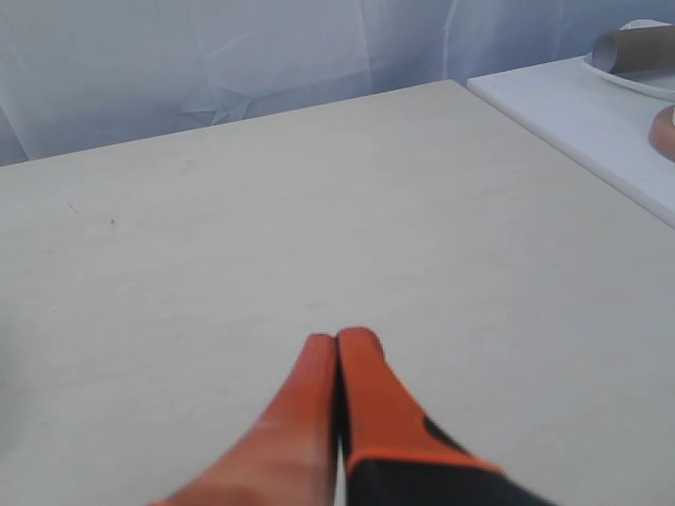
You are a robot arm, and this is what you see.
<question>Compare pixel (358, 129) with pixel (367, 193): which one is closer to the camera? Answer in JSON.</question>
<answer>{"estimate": "pixel (367, 193)"}</answer>
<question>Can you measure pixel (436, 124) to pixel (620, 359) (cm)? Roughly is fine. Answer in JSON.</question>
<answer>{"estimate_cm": 35}</answer>
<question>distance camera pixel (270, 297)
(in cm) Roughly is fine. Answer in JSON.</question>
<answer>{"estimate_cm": 38}</answer>
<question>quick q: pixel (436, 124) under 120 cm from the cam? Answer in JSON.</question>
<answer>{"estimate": true}</answer>
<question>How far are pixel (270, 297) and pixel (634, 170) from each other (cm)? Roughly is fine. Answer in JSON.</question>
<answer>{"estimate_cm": 34}</answer>
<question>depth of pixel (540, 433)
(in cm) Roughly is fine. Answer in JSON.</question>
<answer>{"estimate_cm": 28}</answer>
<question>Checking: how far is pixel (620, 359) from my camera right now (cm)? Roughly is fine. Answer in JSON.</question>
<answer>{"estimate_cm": 31}</answer>
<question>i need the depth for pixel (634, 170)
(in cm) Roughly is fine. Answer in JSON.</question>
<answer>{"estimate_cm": 47}</answer>
